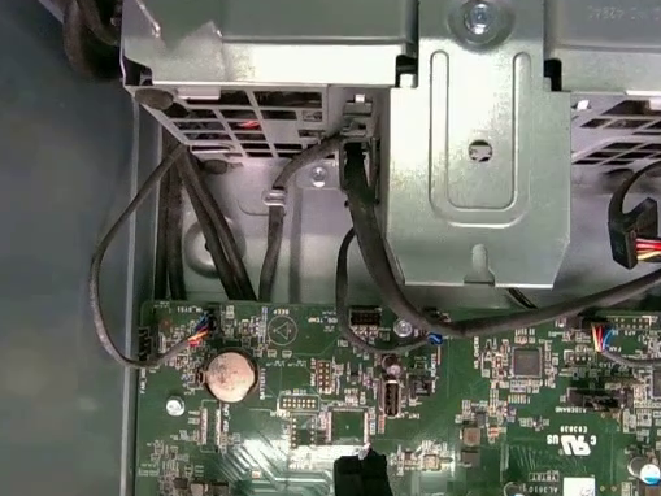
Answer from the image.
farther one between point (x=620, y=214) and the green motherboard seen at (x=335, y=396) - the green motherboard seen at (x=335, y=396)
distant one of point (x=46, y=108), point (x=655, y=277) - point (x=655, y=277)
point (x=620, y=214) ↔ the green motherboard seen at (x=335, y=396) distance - 13 cm
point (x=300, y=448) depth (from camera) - 21 cm
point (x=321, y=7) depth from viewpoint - 14 cm
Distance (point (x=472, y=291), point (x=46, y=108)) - 18 cm
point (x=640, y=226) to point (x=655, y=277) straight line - 3 cm
